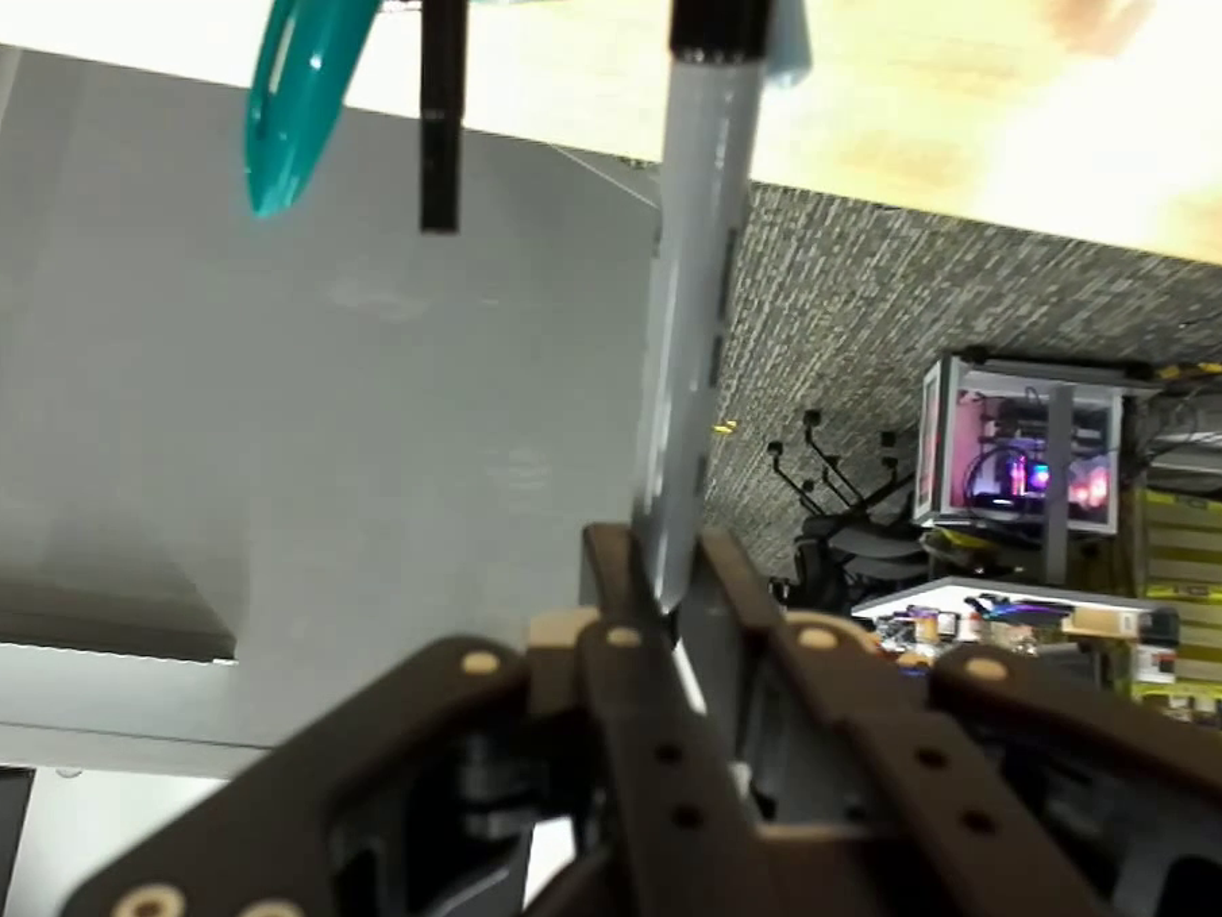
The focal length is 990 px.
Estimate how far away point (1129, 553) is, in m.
2.76
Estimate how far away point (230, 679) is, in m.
1.31
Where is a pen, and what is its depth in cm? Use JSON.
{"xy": [670, 423], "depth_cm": 14.2}
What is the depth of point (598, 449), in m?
1.68
